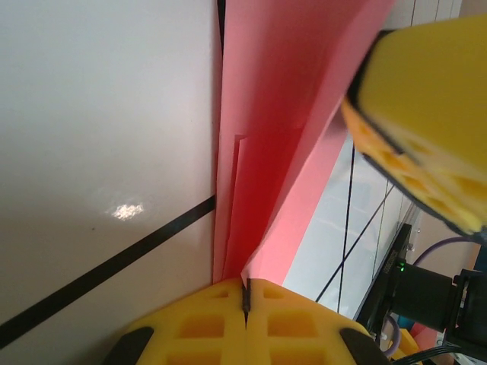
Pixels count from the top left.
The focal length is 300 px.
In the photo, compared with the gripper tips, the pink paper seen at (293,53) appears higher.
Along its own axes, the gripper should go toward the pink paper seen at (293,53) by 0.4 in to the right and 2.7 in up.
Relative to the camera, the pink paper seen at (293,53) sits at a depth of 2.9 in.
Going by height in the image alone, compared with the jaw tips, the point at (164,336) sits lower.
